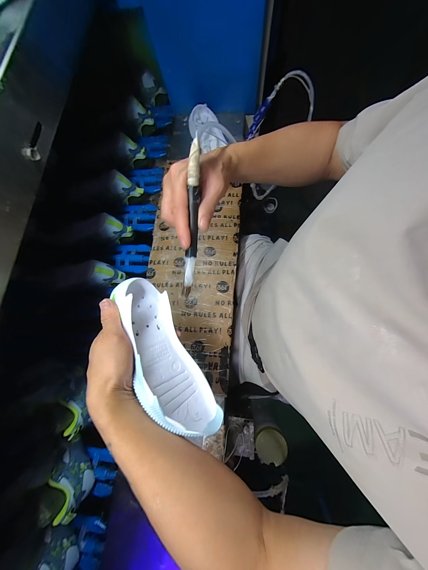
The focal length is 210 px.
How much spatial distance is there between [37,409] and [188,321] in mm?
370

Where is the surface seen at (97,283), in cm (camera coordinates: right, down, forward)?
(-31.3, -0.4, 55.3)

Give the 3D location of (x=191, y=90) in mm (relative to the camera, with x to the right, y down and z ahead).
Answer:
(-83, -729, 770)

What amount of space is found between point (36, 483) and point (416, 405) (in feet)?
2.130

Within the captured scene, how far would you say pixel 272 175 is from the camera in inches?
13.18

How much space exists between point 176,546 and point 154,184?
2.577 ft

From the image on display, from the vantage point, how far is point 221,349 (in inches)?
20.04

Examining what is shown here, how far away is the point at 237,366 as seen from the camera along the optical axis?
22.60 inches

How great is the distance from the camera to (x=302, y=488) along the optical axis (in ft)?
1.499

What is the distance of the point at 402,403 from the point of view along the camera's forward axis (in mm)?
149

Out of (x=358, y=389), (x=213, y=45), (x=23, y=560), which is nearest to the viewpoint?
(x=358, y=389)

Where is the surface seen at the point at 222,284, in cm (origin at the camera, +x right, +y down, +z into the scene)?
(2.2, 0.0, 54.8)

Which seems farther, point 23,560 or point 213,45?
point 213,45

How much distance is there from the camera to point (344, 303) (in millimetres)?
185

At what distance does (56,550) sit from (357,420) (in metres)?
0.696

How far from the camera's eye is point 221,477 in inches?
9.14

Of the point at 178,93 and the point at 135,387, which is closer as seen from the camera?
the point at 135,387

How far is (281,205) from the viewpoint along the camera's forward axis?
1.054 meters

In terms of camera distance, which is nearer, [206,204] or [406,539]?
[406,539]

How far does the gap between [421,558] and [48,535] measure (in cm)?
68.7

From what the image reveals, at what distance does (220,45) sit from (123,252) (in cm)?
64.2

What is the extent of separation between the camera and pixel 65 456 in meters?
0.479

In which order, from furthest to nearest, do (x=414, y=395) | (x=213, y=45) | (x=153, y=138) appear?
(x=153, y=138) > (x=213, y=45) > (x=414, y=395)
